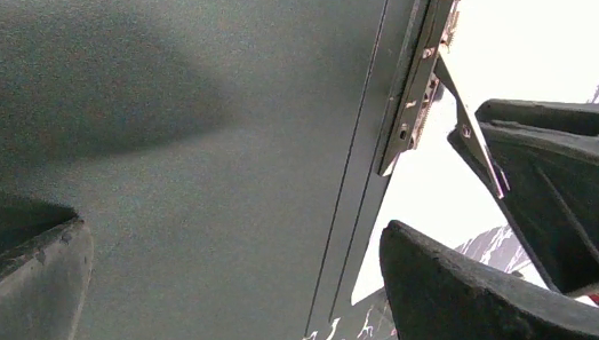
Can you measure pixel (161, 30) to pixel (42, 74) (cm)? Roughly is fine.
roughly 3 cm
Can you measure pixel (32, 213) to pixel (496, 236) (cm)? Roughly is fine.
roughly 41 cm
Can you measure pixel (344, 39) to pixel (73, 283) (cm)? Roughly is fine.
roughly 12 cm
